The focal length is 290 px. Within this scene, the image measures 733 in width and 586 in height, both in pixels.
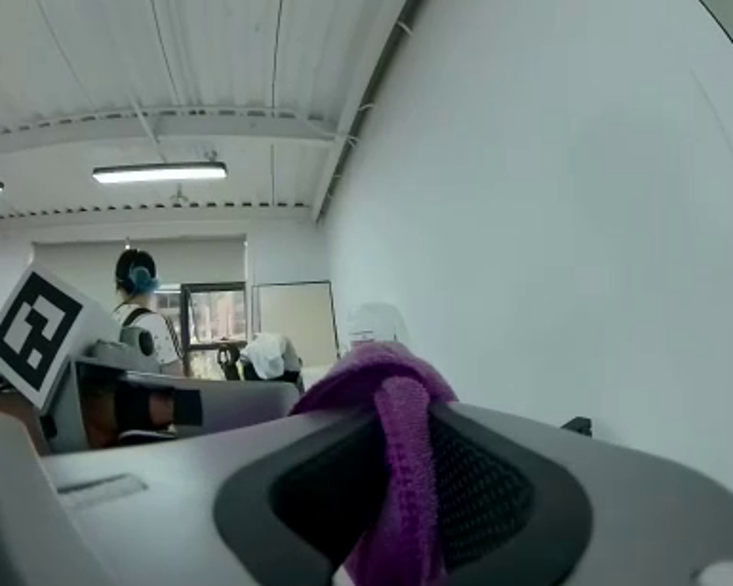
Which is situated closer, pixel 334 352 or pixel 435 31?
pixel 435 31

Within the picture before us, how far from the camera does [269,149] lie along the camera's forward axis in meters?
2.727

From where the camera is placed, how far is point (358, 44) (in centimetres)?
149.7

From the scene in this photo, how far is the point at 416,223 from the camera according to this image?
136.9cm

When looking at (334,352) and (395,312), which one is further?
(334,352)

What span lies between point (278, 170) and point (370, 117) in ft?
5.246

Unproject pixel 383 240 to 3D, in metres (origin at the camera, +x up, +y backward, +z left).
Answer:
(0.341, -1.849, -0.107)

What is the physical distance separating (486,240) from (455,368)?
0.546 m

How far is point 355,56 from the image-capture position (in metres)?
1.599

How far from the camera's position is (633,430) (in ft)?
1.414

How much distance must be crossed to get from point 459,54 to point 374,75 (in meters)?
1.151

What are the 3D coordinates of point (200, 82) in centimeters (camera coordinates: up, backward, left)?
(148.3, -170.0, 128.9)

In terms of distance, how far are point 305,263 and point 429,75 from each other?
345.1 cm

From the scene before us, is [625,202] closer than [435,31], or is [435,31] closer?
[625,202]

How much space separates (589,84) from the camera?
428 mm

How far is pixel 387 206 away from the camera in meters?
1.740

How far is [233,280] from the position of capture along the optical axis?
14.226 feet
